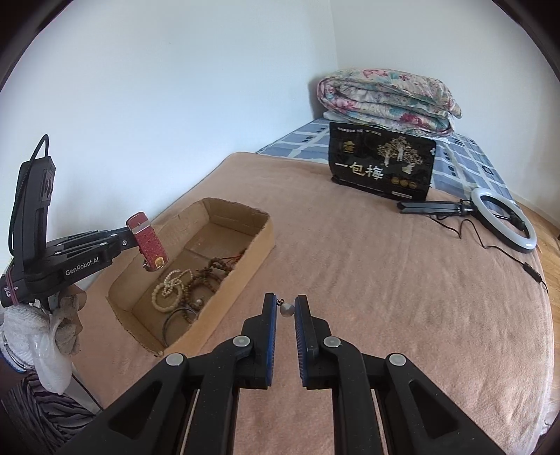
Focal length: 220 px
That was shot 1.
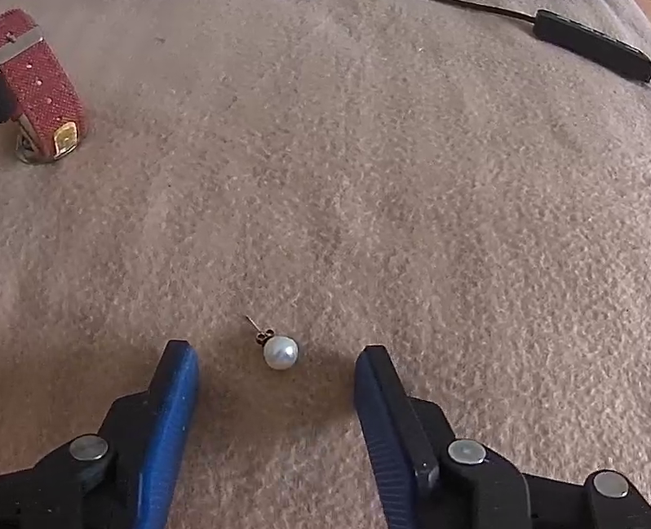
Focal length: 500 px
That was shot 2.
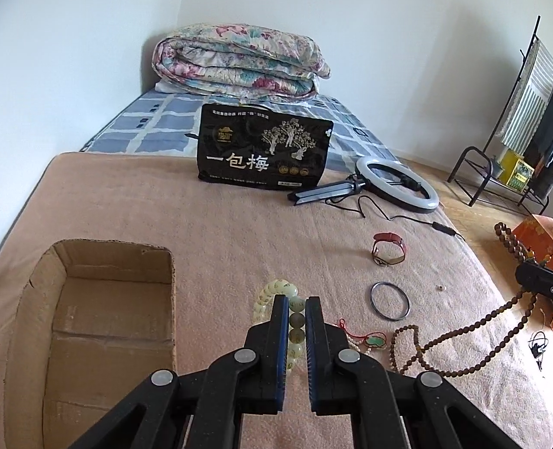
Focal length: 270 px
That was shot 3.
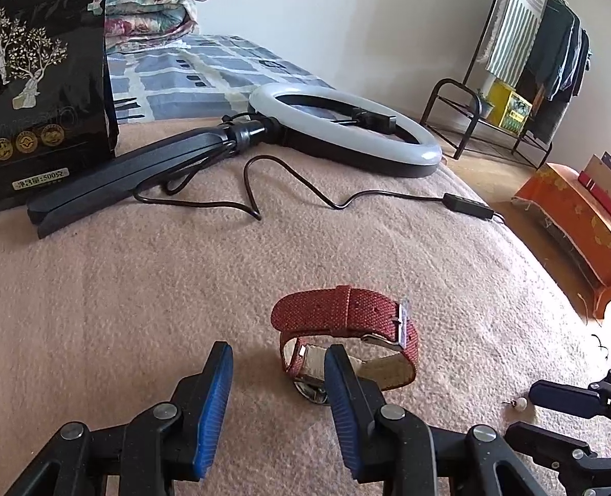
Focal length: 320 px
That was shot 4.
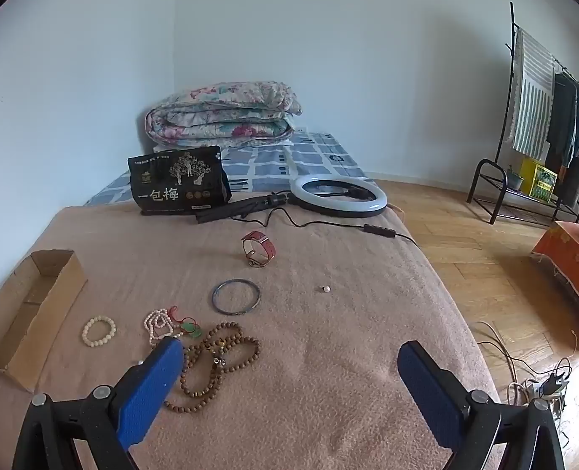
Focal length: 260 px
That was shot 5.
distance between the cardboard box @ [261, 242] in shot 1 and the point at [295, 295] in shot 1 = 9 cm
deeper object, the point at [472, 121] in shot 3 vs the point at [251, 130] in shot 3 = The point at [472, 121] in shot 3
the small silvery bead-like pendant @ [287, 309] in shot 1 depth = 12 cm
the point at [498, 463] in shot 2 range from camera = 8 cm
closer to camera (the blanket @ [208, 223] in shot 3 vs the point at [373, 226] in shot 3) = The blanket @ [208, 223] in shot 3
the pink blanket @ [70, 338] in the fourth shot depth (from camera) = 11 cm
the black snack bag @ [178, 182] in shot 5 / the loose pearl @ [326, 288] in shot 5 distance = 40 cm
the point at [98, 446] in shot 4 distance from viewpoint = 6 cm
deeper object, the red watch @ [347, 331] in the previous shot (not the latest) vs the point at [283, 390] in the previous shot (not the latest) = The point at [283, 390] in the previous shot (not the latest)
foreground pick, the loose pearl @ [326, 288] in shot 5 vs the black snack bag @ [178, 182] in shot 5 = The loose pearl
